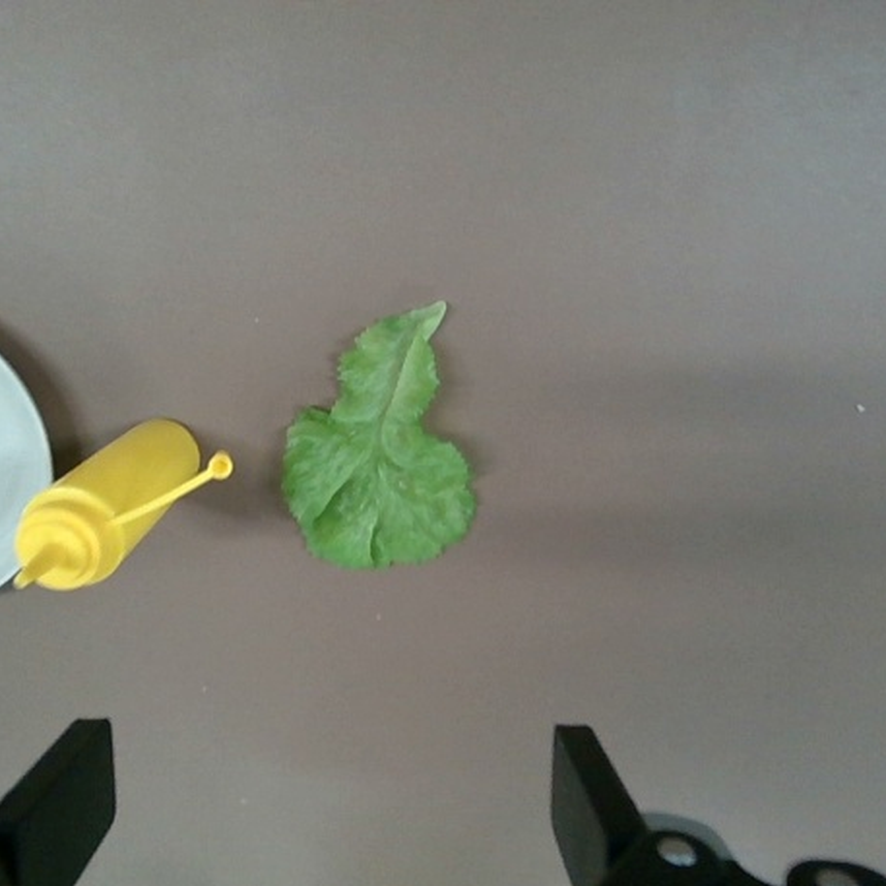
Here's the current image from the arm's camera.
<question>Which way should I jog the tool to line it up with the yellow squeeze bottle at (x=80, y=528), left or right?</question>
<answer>Left.</answer>
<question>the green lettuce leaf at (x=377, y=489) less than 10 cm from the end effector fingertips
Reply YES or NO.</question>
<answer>NO.</answer>
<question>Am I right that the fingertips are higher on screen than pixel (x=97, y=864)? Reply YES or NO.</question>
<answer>YES.</answer>
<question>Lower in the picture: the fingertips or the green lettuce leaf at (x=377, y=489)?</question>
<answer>The fingertips.</answer>
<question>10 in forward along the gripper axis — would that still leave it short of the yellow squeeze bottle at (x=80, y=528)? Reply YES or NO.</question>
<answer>NO.</answer>
